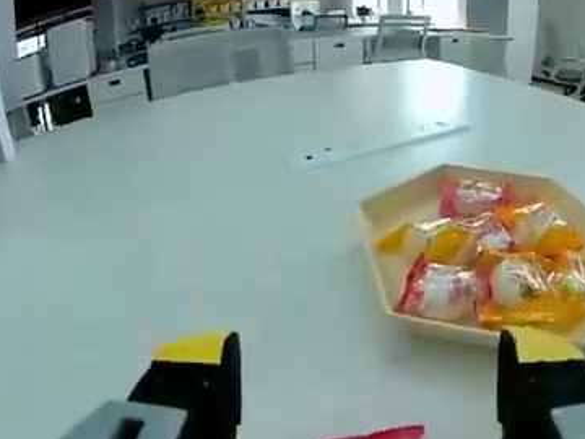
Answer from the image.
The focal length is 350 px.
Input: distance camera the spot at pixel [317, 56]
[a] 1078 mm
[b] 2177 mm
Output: [b] 2177 mm
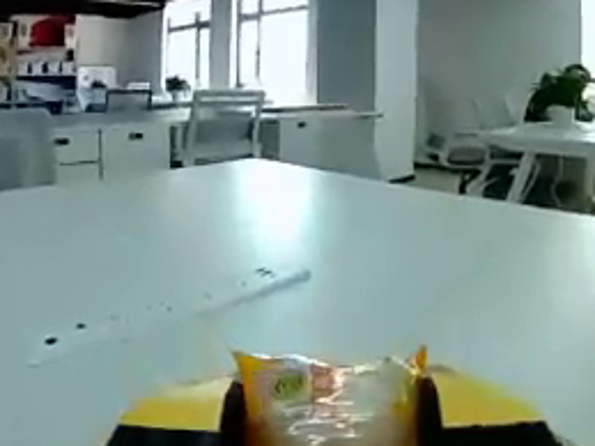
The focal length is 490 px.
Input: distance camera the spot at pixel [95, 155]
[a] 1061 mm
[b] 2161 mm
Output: [b] 2161 mm
